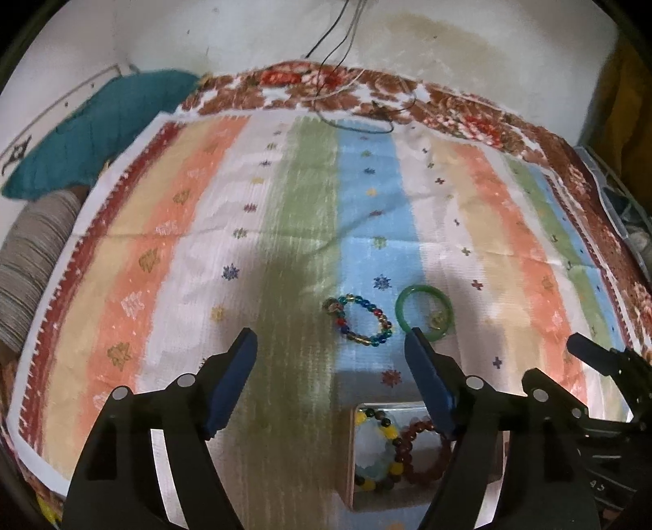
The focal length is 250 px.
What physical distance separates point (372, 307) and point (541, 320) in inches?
11.45

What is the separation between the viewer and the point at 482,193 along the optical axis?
44.1 cm

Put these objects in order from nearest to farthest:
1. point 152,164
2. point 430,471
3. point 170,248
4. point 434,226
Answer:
point 430,471
point 170,248
point 434,226
point 152,164

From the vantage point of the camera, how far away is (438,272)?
315 mm

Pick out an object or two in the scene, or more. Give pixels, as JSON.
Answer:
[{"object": "yellow-and-pale bead bracelet", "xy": [377, 453]}]

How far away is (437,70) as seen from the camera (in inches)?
24.57

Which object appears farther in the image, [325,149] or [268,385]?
[325,149]

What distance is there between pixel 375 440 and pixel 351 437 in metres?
0.064

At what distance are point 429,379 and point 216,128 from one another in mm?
630

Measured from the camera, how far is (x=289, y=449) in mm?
184

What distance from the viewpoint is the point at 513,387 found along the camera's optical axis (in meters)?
0.225

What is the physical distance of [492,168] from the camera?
0.516m

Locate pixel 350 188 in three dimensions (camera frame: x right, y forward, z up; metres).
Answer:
(0.032, 0.393, 0.130)

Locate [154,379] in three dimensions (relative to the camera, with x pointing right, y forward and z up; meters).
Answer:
(-0.187, 0.198, -0.118)

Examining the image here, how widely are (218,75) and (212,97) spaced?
174 mm

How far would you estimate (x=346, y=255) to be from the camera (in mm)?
319

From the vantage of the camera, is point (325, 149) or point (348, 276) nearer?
point (348, 276)

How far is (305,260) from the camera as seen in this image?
0.309 metres
